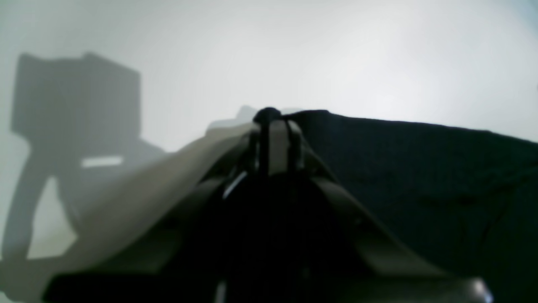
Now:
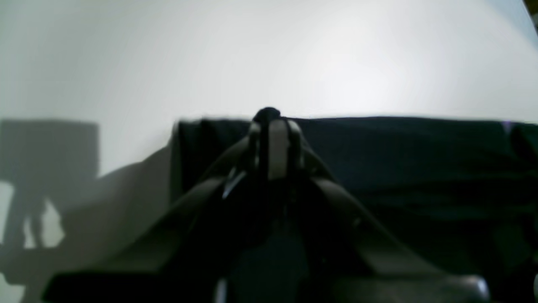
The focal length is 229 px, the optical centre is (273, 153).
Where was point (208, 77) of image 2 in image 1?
out of view
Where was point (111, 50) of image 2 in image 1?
out of view
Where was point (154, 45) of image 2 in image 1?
out of view
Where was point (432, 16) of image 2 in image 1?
out of view
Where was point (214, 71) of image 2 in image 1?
out of view
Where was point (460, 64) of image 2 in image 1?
out of view
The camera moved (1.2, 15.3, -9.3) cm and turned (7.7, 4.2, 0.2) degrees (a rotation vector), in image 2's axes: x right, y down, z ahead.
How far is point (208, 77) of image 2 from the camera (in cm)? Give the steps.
Same point in image 1: out of view, so can't triangulate
Depth by eye ≈ 16.3 cm
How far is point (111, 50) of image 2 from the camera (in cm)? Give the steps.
Same point in image 1: out of view, so can't triangulate
Depth by eye ≈ 14.0 cm
